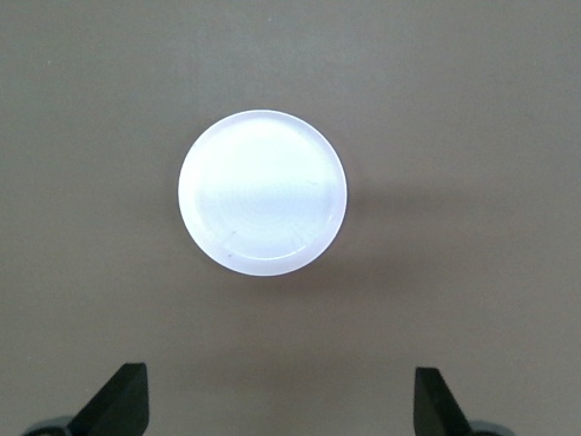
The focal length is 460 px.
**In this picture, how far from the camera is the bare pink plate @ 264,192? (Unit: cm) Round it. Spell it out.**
fifty-two centimetres

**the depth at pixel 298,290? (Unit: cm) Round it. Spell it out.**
fifty-four centimetres

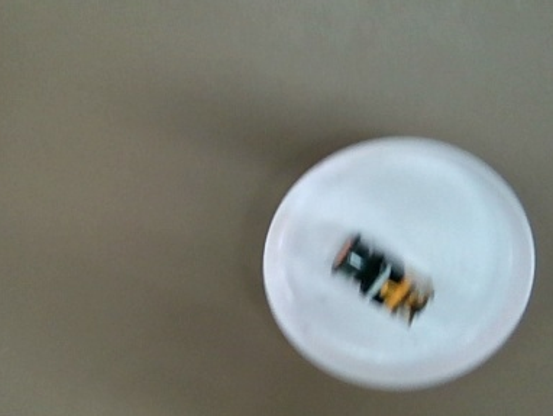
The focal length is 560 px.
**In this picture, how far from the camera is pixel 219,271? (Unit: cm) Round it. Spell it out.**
forty-four centimetres

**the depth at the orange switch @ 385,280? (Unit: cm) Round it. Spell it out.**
thirty-nine centimetres

